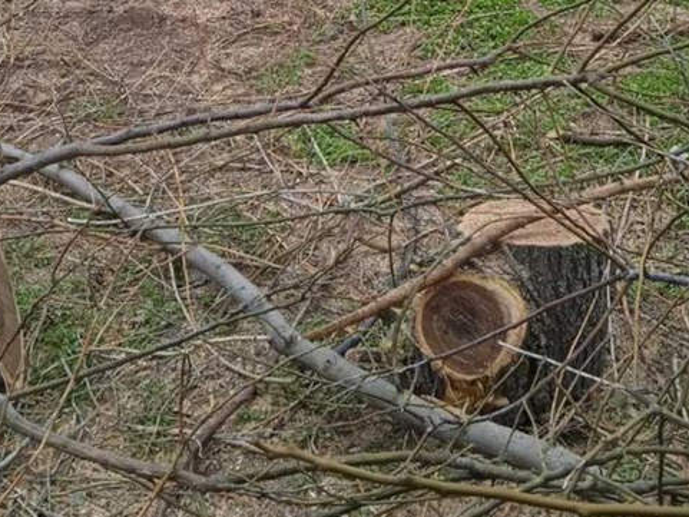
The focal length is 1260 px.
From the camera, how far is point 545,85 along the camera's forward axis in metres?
3.44

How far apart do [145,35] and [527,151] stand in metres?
2.27

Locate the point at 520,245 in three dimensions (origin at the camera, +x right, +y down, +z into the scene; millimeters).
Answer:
(538, -39, 3847)

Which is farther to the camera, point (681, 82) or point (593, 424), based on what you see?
point (681, 82)

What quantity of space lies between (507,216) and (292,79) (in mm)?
2313

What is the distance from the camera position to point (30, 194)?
5245 mm

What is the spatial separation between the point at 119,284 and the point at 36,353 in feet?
1.52

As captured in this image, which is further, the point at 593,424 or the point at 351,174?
the point at 351,174

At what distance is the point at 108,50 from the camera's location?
20.7ft

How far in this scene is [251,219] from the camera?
4882 mm

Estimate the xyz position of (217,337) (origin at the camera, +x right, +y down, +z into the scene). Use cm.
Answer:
(-43, 27, 427)

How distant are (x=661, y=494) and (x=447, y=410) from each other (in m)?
1.04

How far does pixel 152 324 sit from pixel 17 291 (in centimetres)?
56

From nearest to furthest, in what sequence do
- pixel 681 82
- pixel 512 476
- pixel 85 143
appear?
pixel 512 476
pixel 85 143
pixel 681 82

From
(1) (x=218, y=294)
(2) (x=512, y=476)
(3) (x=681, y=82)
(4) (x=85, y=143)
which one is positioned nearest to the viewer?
(2) (x=512, y=476)

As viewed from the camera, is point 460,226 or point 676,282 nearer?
point 676,282

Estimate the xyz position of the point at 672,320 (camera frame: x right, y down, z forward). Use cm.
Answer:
(112, 21, 430)

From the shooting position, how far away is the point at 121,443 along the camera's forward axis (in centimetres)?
402

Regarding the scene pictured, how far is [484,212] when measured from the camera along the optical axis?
399cm

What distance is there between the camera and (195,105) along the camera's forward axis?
581 centimetres

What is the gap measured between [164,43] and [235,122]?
3.33 ft

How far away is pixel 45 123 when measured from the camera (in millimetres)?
5754

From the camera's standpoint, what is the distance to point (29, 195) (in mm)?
5253
